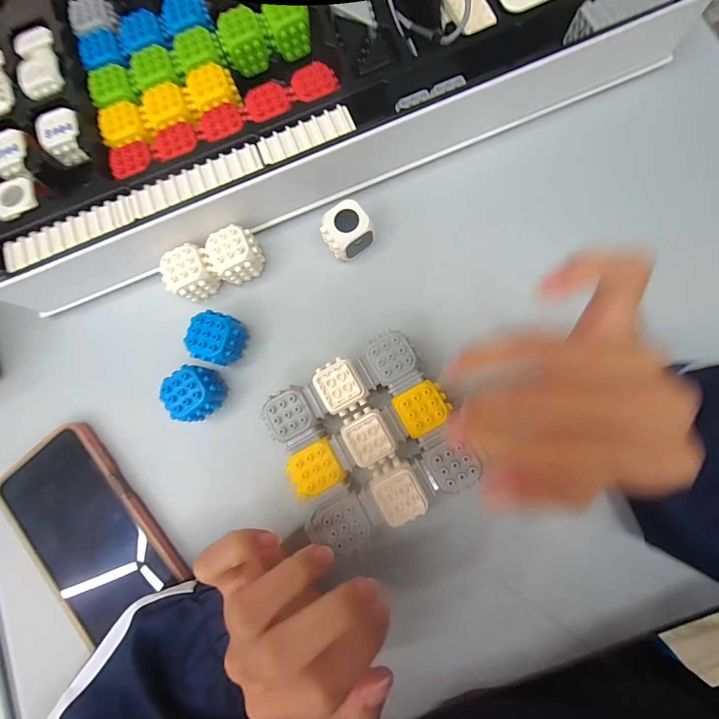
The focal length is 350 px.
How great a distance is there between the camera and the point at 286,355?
27.6 cm

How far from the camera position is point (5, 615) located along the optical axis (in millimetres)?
268

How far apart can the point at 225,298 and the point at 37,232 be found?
13.5 cm

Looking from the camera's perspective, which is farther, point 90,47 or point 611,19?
point 90,47

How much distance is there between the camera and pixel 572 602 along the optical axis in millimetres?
243

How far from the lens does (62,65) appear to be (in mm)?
268

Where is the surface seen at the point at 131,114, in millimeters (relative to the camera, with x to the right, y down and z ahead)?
(-177, -190, 265)

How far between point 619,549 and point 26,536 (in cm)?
42.4

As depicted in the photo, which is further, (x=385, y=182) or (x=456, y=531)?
(x=385, y=182)

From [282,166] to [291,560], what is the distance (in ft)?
0.802

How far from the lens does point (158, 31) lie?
27.8 cm

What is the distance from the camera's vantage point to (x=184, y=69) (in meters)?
0.271

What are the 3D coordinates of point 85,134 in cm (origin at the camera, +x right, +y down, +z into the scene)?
(-20.8, -17.1, 25.9)

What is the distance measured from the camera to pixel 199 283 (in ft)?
0.853

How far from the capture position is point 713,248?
33.1cm

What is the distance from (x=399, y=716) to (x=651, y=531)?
0.646 ft

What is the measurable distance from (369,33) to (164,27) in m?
0.170

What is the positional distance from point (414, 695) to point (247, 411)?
0.727 feet

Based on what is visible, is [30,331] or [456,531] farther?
[30,331]

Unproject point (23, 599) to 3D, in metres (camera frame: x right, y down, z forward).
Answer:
(-0.273, 0.194, 0.283)

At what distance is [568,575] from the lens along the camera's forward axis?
246 millimetres
